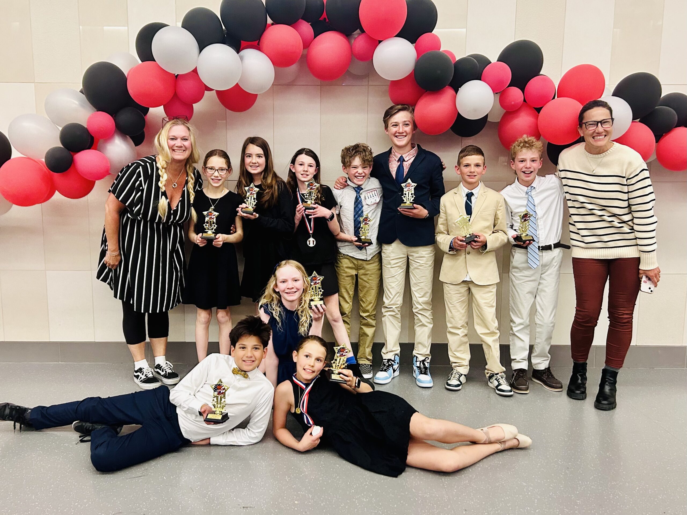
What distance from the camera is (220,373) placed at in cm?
253

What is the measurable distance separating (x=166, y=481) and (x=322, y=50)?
2761 mm

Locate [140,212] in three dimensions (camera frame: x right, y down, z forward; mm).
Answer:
(-1359, -305, 3082)

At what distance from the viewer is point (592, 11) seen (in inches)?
137

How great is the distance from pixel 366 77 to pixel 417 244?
1375 mm

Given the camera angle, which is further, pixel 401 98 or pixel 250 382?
pixel 401 98

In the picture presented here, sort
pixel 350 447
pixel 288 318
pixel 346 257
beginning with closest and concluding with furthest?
pixel 350 447 < pixel 288 318 < pixel 346 257

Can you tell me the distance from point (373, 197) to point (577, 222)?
4.55 ft

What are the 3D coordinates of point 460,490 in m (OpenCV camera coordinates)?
(0.55, 1.09, 2.14)

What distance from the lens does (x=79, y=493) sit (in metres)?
2.11

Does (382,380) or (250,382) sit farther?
(382,380)

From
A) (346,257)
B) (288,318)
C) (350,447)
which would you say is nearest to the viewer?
(350,447)

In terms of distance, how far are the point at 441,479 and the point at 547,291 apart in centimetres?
165

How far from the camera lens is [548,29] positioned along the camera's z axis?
351cm

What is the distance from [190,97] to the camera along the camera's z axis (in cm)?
316

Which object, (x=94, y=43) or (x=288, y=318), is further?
(x=94, y=43)

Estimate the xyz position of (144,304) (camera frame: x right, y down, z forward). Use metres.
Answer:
(-1.38, 0.33, 3.19)

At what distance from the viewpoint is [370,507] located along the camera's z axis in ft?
6.64

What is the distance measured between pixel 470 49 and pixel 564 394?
8.65ft

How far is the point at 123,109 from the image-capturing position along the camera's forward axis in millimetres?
3143

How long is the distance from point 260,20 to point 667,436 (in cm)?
355

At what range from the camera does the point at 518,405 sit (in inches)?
120

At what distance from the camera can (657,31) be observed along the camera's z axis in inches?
138
